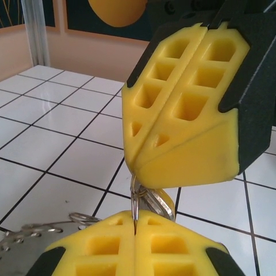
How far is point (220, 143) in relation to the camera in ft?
0.242

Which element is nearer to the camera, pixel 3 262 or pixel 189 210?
pixel 3 262

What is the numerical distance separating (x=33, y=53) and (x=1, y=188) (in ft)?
1.826

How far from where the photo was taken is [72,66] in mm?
740

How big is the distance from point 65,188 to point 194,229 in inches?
7.21

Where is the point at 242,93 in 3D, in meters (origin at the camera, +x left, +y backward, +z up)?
(-0.031, -0.068, 0.013)

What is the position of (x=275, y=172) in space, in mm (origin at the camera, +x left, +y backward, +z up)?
(-239, -398, -59)

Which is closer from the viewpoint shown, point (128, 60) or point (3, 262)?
point (3, 262)

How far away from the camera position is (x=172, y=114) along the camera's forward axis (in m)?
0.080

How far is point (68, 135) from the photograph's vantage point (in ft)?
1.386

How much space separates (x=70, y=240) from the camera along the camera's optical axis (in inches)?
2.64

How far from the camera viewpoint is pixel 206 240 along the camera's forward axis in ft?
0.223

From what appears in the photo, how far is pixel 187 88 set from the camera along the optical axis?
0.081 m

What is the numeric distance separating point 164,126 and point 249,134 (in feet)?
0.099

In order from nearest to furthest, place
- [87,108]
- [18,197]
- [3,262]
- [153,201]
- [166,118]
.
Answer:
1. [166,118]
2. [153,201]
3. [3,262]
4. [18,197]
5. [87,108]

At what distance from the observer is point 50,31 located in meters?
0.700

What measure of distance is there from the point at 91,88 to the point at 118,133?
21.3 cm
